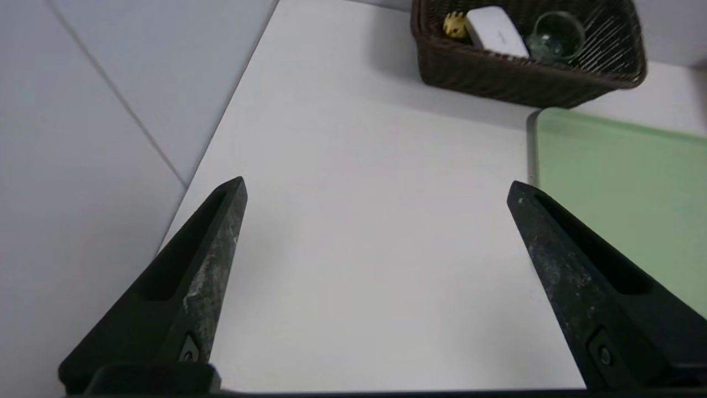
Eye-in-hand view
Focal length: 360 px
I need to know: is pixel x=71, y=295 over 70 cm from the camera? nope
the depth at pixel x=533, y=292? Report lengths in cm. 39.5 cm
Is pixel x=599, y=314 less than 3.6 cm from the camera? nope
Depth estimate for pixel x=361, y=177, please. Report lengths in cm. 45.1 cm
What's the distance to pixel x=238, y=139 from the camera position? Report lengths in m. 0.468 m
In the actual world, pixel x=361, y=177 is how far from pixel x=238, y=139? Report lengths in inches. 6.7 in
